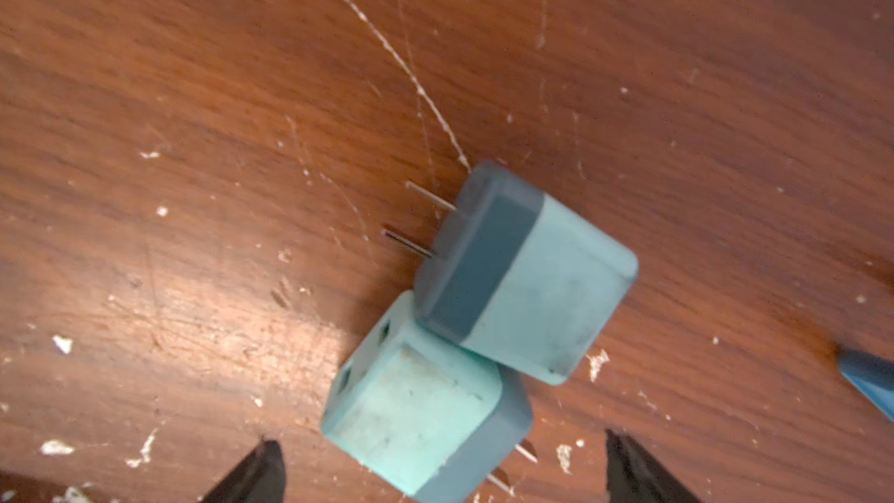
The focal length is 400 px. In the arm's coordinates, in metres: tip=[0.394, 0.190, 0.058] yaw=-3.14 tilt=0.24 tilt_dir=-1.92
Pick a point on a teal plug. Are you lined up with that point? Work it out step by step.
Teal plug: pixel (522, 282)
Where the gripper would land: (425, 432)
Error right in the image ≈ 0.023 m
Error up in the image ≈ 0.039 m
Image right, in the arm's axes = (cos(yaw), sin(yaw)) = (cos(-3.14), sin(-3.14)) = (-1.000, -0.002)
Image up, in the arm's axes = (-sin(yaw), cos(yaw)) = (0.002, -1.000)
Move = error right × image right + error up × image up = 0.023 × (-1.000, -0.002) + 0.039 × (0.002, -1.000) = (-0.023, -0.039) m
Target = tip + move = (0.394, 0.190) + (-0.023, -0.039) = (0.371, 0.151) m
Distance to move = √((-0.023)² + (-0.039)²) = 0.045 m
Lined up (within 0.02 m)? 0.045 ≥ 0.02, so no
